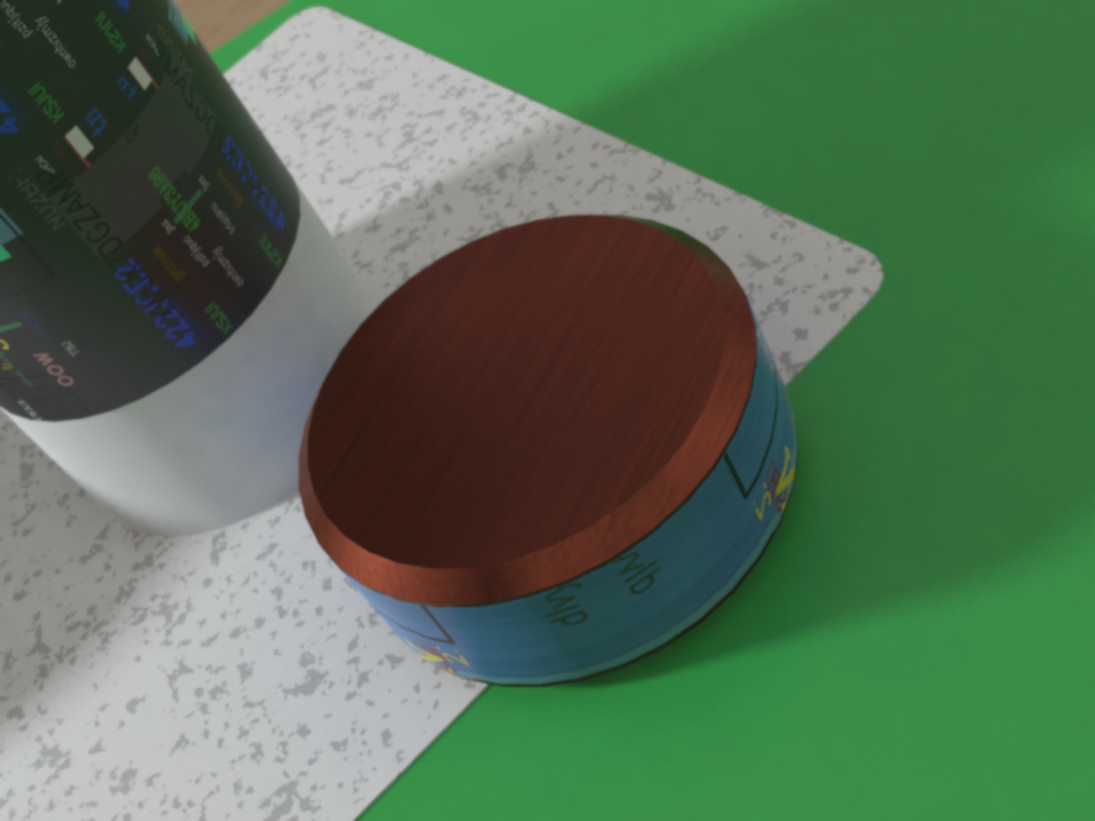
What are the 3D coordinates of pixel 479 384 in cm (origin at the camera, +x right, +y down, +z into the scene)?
(-1.2, -0.4, 25.9)

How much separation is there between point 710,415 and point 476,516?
4.0 centimetres

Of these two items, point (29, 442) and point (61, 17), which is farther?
point (29, 442)

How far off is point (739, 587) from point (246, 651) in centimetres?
9.7

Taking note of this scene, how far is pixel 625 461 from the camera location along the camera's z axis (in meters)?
0.236

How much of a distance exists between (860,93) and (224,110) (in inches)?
5.31

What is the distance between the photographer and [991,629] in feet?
0.767

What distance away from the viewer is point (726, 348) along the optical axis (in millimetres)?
243

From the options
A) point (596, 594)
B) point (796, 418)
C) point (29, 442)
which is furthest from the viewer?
point (29, 442)

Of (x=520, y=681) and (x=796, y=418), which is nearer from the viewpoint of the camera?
(x=520, y=681)

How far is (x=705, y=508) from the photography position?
0.775 feet

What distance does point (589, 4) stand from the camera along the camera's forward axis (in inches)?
15.16

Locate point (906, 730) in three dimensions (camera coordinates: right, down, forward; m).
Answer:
(0.054, 0.048, 0.229)

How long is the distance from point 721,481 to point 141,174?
0.113m

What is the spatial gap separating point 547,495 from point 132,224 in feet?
0.294

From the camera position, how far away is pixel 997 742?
22.2 cm

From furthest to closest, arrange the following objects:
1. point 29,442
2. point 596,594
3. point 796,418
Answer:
point 29,442 > point 796,418 > point 596,594

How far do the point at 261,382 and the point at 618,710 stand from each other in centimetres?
9.8

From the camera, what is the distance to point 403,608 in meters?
0.244

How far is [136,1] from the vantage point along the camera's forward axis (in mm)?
260

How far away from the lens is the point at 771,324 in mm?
291

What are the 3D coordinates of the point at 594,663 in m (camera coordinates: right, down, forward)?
(0.008, 0.041, 0.247)
